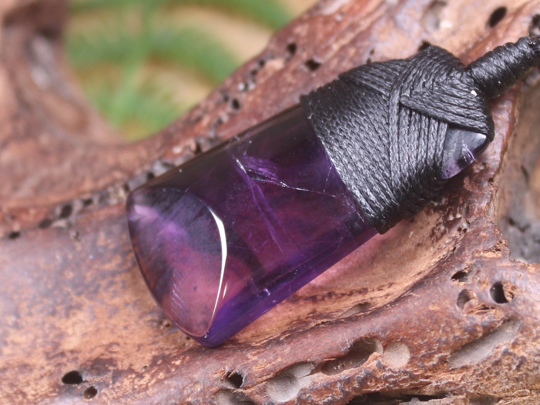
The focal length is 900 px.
The physical width of the purple gemstone at column 252, row 224 comes out to 1.7 centimeters.
The purple gemstone at column 252, row 224 has a depth from the camera of 9.2 centimeters.
